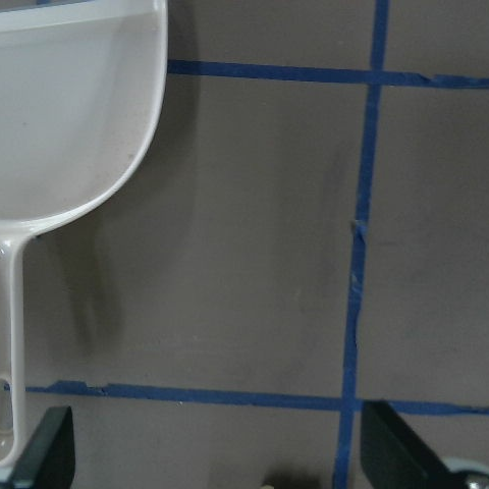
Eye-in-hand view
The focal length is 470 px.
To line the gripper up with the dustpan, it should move 141 mm to the left and 125 mm up.
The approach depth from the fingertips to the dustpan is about 196 mm.
